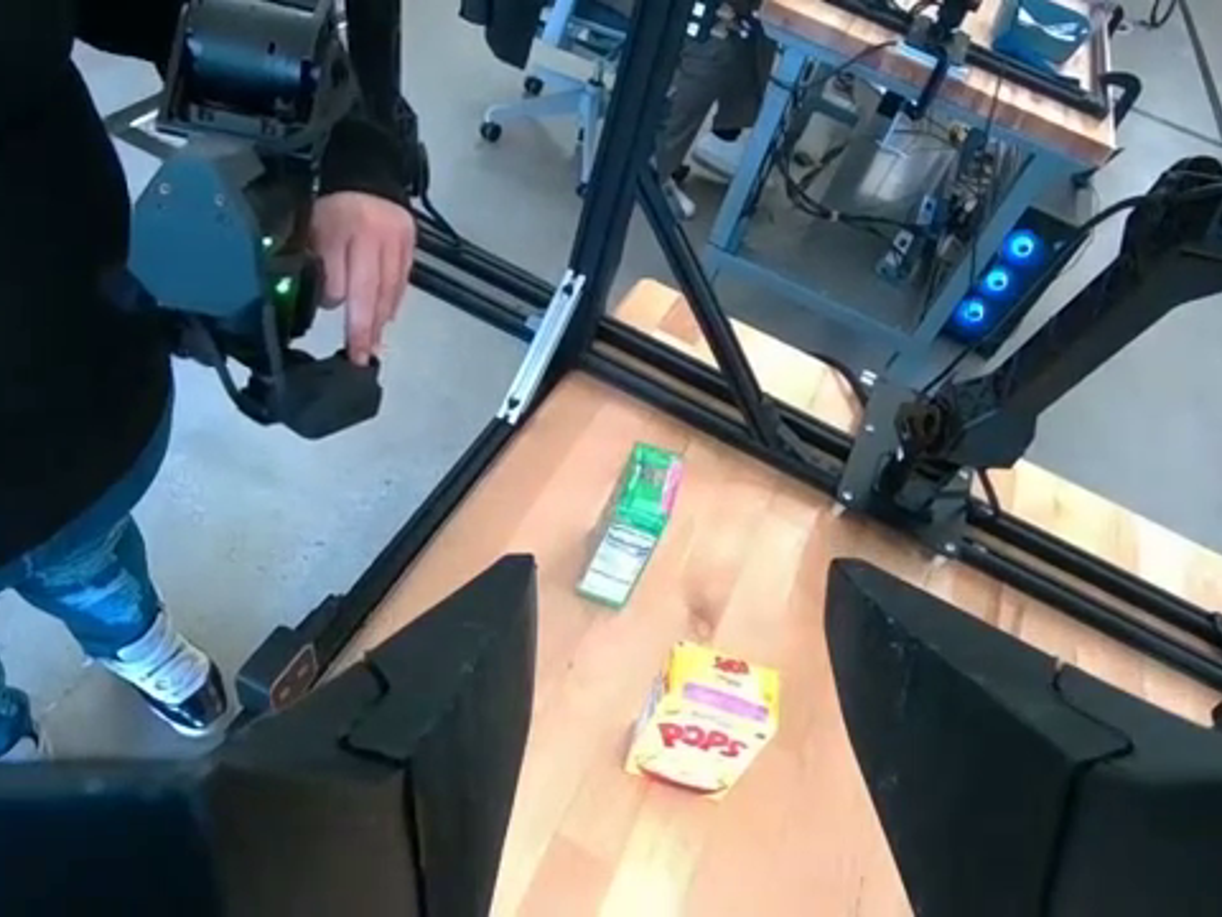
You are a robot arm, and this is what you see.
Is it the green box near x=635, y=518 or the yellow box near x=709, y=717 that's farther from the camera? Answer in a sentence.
Of the green box near x=635, y=518 and the yellow box near x=709, y=717, the camera is farther from the green box.

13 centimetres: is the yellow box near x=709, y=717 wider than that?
No

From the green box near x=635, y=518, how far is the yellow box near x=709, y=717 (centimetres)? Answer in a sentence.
A string stretched from the green box near x=635, y=518 to the yellow box near x=709, y=717 would measure 15 centimetres.

